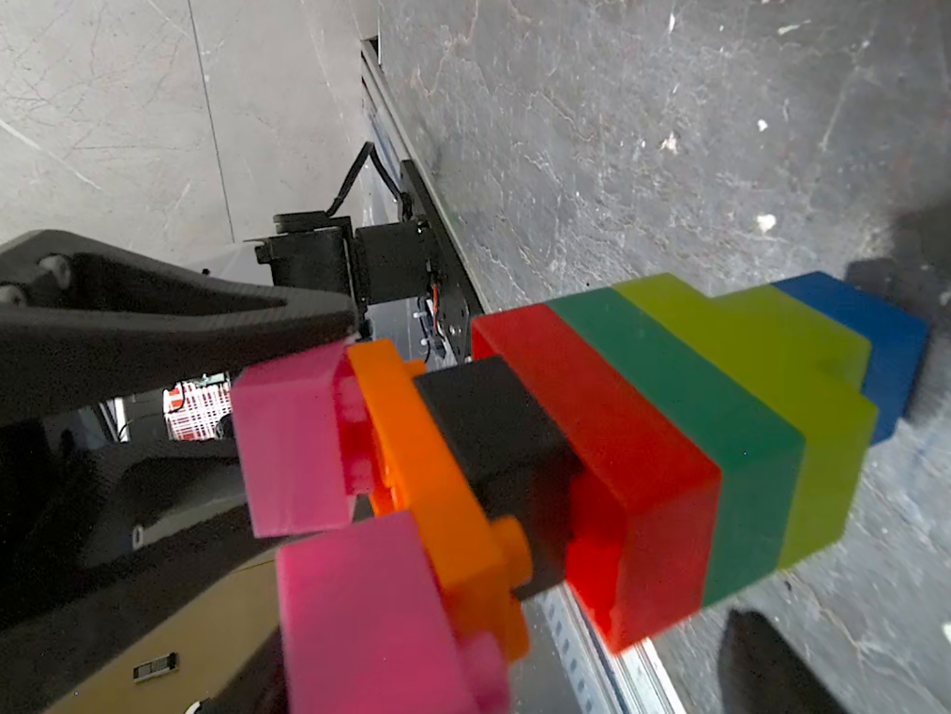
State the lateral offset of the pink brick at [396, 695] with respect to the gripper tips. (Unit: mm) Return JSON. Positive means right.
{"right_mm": -18}

